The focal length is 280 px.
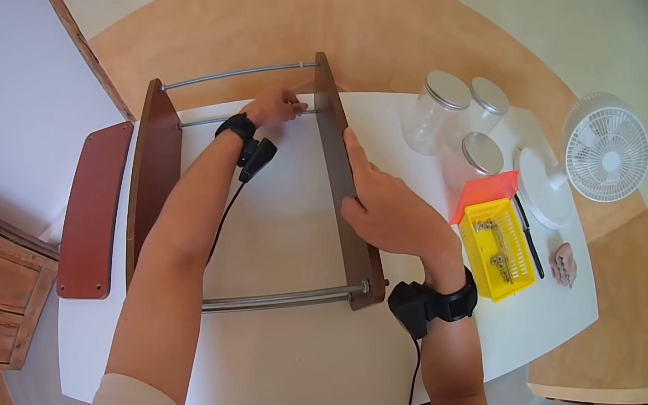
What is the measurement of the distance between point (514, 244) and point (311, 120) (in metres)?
0.455

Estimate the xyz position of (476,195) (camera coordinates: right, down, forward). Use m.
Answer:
(0.255, -0.016, 0.418)

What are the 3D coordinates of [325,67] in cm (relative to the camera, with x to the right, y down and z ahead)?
(0.7, -20.8, 40.0)

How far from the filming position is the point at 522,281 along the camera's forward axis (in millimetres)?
400

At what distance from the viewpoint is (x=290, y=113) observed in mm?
451

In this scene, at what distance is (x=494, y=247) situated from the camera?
449 millimetres

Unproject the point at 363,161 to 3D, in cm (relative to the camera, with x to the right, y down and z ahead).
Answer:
(4.3, -4.4, 29.8)

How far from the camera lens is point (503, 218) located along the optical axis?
44.9 centimetres

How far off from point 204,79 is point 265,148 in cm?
16.6

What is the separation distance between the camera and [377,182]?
0.274 metres

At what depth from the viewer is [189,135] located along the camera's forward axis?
1.715ft

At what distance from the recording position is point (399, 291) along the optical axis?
264 millimetres

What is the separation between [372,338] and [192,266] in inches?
12.06

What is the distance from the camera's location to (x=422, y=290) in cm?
26.2

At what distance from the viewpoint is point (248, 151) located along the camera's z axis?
38.8 centimetres

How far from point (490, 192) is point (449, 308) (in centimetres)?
26.8
